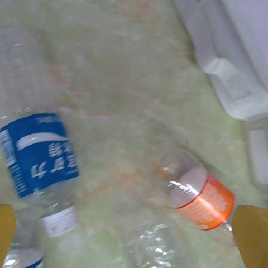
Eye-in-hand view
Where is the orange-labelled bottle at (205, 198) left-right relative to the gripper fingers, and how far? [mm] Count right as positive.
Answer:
83
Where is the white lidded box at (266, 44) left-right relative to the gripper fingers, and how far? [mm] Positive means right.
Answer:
154
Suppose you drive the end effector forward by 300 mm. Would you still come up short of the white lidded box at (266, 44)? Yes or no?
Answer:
no
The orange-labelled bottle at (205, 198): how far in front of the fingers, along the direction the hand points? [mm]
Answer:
95
